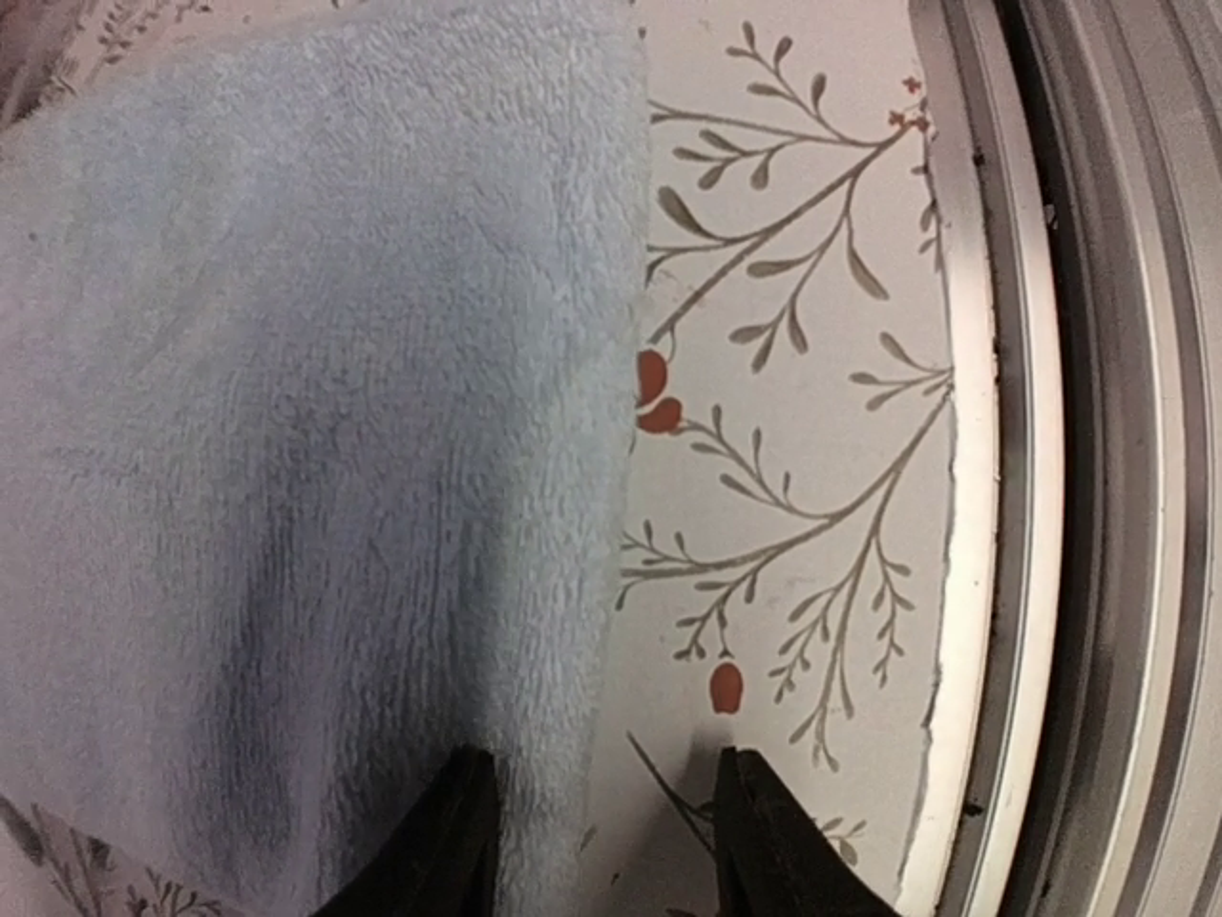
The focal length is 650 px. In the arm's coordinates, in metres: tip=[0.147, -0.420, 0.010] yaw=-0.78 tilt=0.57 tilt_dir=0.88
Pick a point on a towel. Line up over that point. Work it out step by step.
Towel: pixel (325, 258)
Where the gripper would land: (609, 767)
Gap right in the image ≈ -0.052 m
Gap up in the image ≈ 0.088 m
Image right, in the arm's axes = (cos(yaw), sin(yaw)) = (cos(-0.78), sin(-0.78)) = (0.711, -0.703)
Image up, in the arm's axes = (-sin(yaw), cos(yaw)) = (0.703, 0.711)
Move = gap right × image right + gap up × image up = -0.052 × (0.711, -0.703) + 0.088 × (0.703, 0.711) = (0.025, 0.099) m
Goal = tip + move = (0.147, -0.420) + (0.025, 0.099) = (0.172, -0.321) m
Distance to move = √(0.025² + 0.099²) = 0.102 m
Lined up already (within 0.02 m)? 0.102 ≥ 0.02, so no
